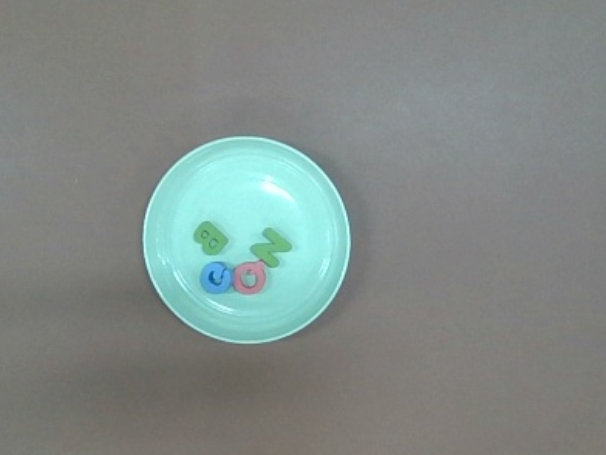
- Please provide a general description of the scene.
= A round, pale green dish rests on a plain, brownish-grey surface. Inside it are four small colourful pieces shaped like letters, two of them green, one blue and one pink. The rest of the surface is empty.
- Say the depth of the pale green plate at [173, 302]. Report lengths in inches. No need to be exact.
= 23
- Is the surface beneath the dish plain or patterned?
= Plain
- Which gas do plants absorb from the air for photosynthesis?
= Carbon dioxide
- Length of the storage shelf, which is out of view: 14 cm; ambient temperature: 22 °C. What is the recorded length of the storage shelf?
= 14 cm
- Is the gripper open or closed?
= The gripper is not visible.
